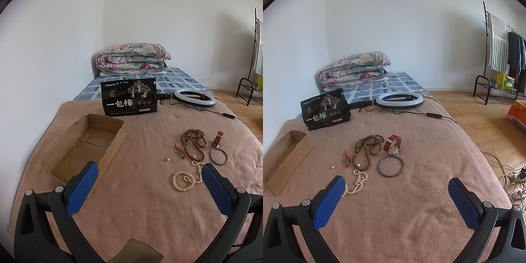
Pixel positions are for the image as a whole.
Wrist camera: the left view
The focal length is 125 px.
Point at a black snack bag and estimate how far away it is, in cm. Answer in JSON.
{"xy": [129, 97], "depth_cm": 51.4}
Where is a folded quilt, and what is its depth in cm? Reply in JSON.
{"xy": [132, 58], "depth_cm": 108.0}
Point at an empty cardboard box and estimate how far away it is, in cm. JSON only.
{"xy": [67, 145], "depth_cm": 34.3}
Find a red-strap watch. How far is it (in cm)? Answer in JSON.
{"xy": [217, 139], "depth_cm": 36.0}
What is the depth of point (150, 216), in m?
0.223
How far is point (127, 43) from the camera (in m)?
1.342
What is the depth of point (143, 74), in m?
1.155
